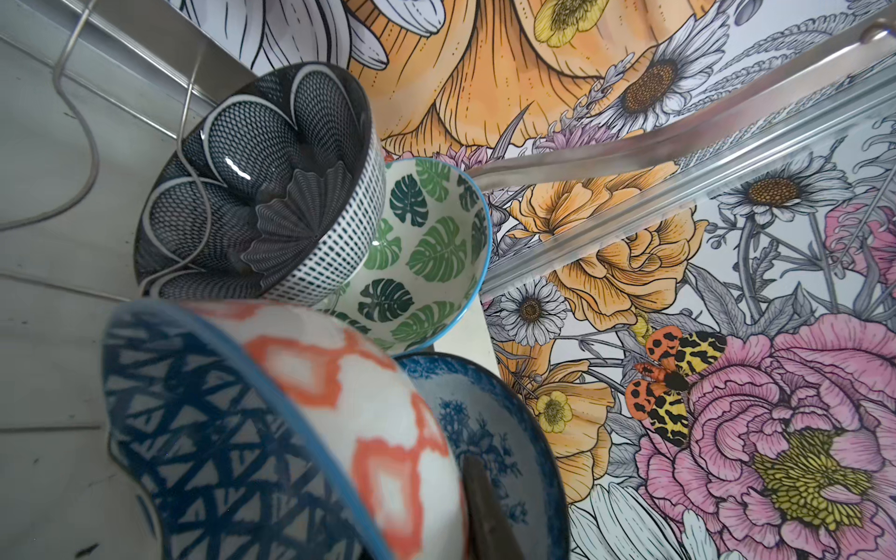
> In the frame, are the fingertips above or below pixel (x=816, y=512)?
Above.
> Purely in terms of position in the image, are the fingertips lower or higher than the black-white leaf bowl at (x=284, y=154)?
Lower.
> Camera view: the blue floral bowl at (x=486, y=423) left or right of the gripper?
Right.
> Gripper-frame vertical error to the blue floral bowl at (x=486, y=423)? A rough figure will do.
40 mm down.
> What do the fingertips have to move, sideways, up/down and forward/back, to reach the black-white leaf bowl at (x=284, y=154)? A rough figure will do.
79 mm to the left, 76 mm up, 118 mm forward.
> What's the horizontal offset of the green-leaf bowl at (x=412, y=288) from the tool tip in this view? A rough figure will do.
16 mm to the left.
